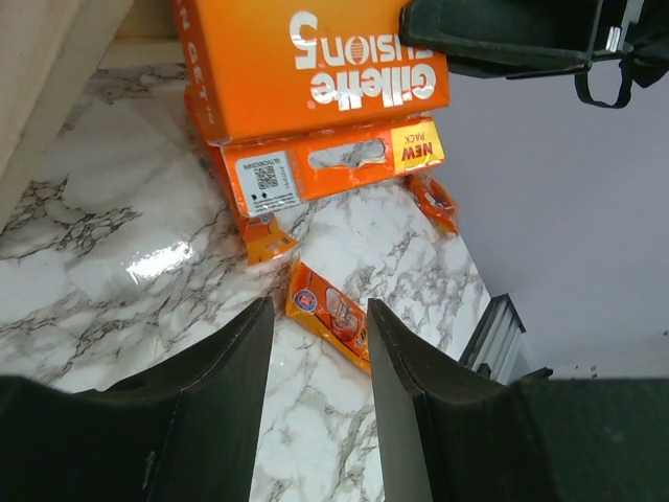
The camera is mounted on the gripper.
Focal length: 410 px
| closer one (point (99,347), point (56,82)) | point (56,82) |
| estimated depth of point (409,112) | 0.158 m |
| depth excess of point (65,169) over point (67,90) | 0.172 m |
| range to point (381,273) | 0.560 m |
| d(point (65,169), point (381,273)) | 0.378 m |
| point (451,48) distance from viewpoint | 0.159 m |
